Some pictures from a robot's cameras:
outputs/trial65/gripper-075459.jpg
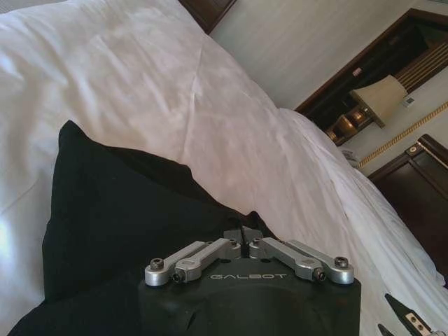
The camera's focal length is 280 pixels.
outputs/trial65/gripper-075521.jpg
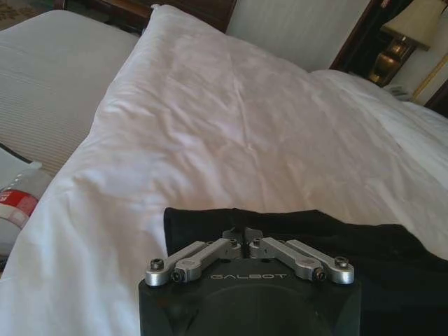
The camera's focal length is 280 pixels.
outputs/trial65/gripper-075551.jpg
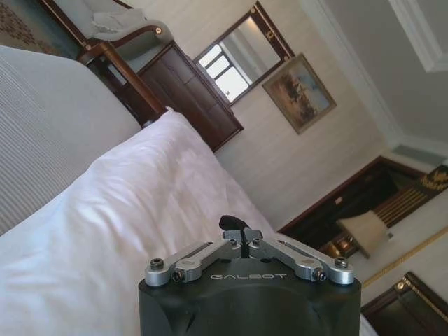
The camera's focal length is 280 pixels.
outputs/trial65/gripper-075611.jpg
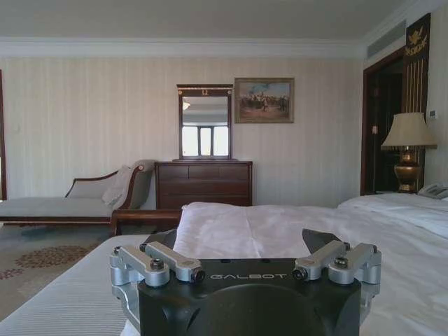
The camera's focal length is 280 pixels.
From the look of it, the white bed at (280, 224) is 125.0 centimeters from the camera.
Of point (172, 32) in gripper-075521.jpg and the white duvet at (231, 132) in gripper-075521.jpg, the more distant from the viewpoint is point (172, 32) in gripper-075521.jpg.
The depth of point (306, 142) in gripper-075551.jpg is 363.2 centimeters.
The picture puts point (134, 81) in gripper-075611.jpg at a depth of 366.5 centimeters.
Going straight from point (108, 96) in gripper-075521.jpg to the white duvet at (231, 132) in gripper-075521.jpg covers 30.2 centimeters.
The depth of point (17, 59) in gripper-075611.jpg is 360.8 centimeters.
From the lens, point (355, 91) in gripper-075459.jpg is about 241.5 centimeters away.
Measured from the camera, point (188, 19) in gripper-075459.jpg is 114.3 centimeters away.
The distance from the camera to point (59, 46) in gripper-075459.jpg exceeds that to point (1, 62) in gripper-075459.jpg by 9.4 centimeters.
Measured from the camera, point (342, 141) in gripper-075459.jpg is 263.7 centimeters away.
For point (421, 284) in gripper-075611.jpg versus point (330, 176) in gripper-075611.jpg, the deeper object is point (330, 176) in gripper-075611.jpg.
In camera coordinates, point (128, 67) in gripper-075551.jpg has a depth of 143.8 centimeters.
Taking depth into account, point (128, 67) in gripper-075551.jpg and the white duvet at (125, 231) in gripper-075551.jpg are 129.6 centimeters apart.
